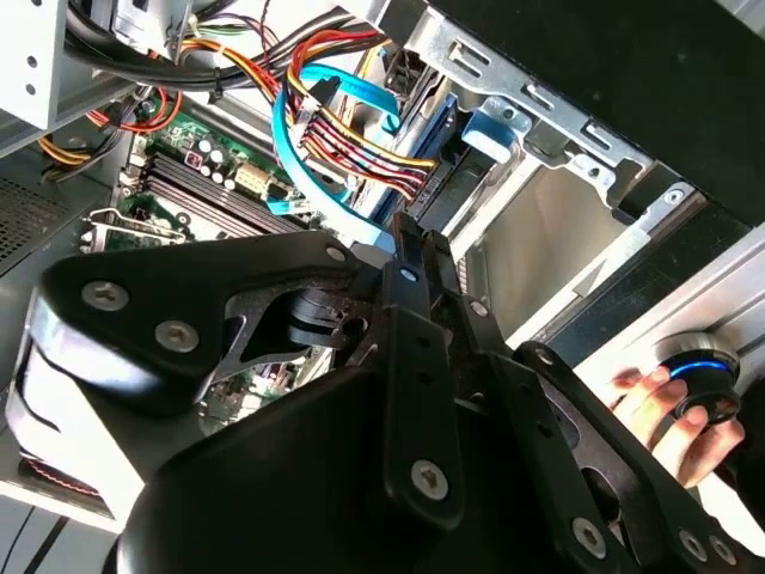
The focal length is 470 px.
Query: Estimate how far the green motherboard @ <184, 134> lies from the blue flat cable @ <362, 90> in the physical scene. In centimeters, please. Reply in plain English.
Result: About 17.8 cm apart.
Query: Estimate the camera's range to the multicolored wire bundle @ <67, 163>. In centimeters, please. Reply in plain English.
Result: 29.5 cm or so.
